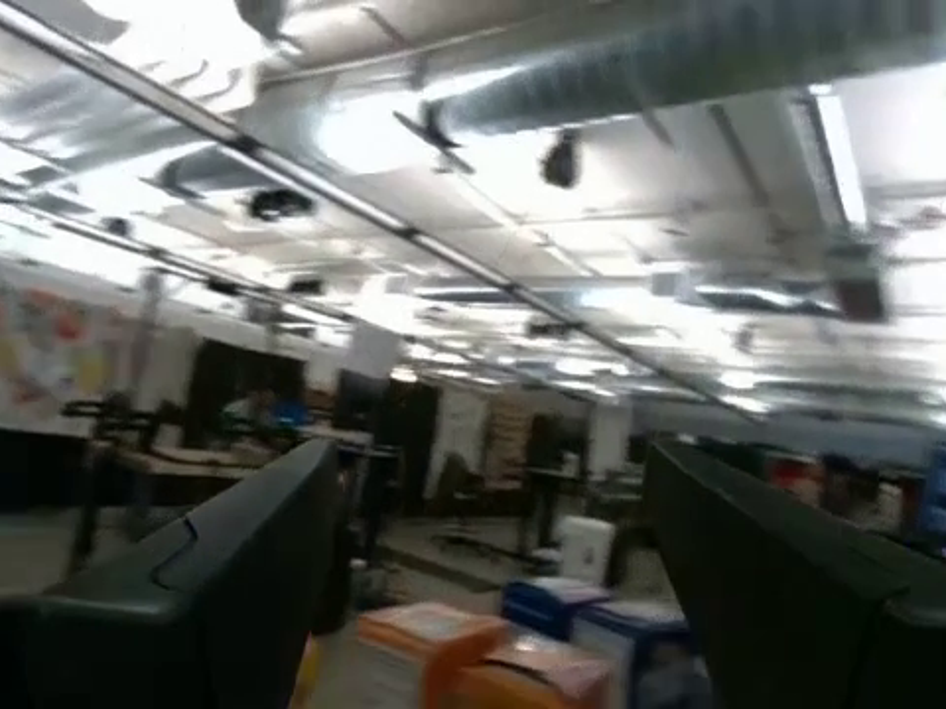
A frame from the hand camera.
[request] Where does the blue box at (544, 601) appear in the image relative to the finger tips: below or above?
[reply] Below.
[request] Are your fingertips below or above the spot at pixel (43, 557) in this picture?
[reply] Above.
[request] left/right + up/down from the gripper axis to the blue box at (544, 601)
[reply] Right 5.1 centimeters, down 21.1 centimeters.
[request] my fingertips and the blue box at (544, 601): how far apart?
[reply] 30.4 centimeters.
